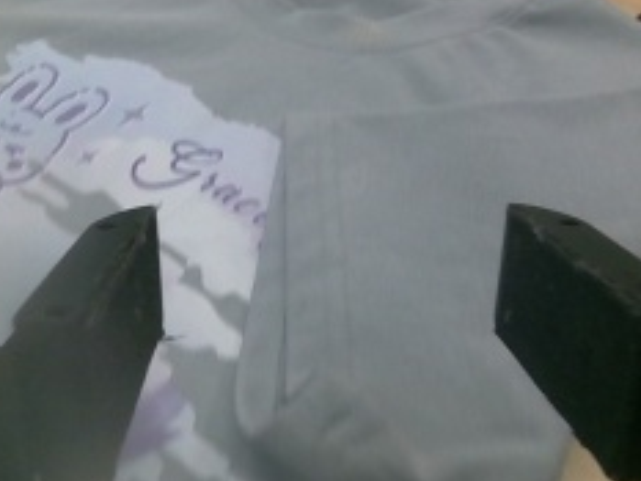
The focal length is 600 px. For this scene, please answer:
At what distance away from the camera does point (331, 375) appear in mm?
165

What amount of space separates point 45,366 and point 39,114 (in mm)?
198

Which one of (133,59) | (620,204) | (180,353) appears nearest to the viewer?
(180,353)

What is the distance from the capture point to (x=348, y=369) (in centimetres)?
16.7

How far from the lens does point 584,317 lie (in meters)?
0.08

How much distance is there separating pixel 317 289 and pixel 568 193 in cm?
8.7

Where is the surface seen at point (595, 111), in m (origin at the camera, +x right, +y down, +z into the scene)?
(0.097, -0.046, 0.217)

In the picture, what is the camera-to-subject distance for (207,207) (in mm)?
201

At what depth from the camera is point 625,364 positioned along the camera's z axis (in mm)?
75

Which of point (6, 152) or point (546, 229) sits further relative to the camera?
point (6, 152)

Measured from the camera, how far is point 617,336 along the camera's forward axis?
0.252 feet

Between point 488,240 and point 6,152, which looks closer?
point 488,240

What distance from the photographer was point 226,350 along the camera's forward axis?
171mm

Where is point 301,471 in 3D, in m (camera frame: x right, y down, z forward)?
(-0.005, 0.051, 0.136)

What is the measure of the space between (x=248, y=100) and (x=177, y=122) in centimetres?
2.9

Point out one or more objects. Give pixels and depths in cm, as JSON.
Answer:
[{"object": "folded sleeve", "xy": [383, 281], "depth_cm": 18.3}]

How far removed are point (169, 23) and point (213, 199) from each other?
0.11 metres

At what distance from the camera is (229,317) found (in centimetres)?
17.7
